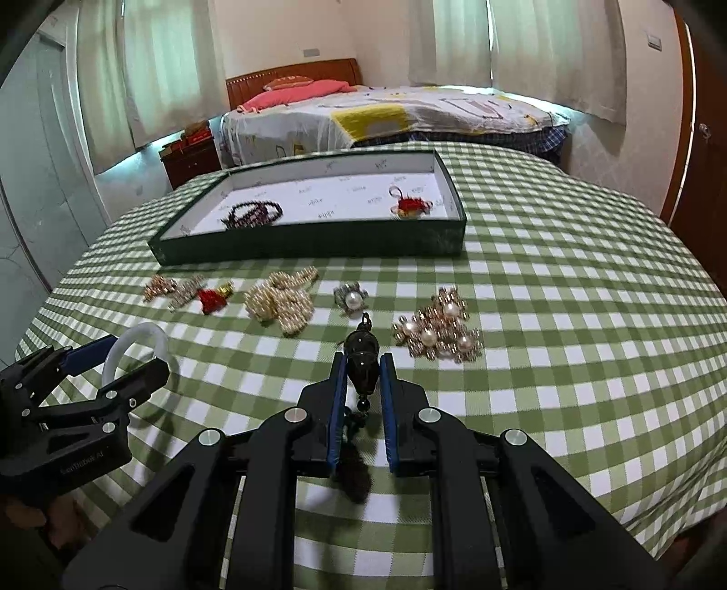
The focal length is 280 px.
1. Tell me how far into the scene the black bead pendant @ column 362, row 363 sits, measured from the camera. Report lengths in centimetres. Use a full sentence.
The z-distance from the camera to the black bead pendant @ column 362, row 363 is 11.5 centimetres.
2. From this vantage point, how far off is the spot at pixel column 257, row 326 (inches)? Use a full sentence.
The z-distance from the camera to the spot at pixel column 257, row 326 is 7.5 inches.
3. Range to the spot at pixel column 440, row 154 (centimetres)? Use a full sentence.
The distance from the camera to the spot at pixel column 440, row 154 is 49.6 centimetres.
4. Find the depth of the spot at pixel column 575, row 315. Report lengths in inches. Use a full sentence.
From the viewpoint of this photo, the spot at pixel column 575, row 315 is 6.4 inches away.
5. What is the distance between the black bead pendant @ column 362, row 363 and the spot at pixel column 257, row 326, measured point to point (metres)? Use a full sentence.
The actual distance between the black bead pendant @ column 362, row 363 and the spot at pixel column 257, row 326 is close to 0.106 metres.
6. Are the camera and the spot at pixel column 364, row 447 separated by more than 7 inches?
no
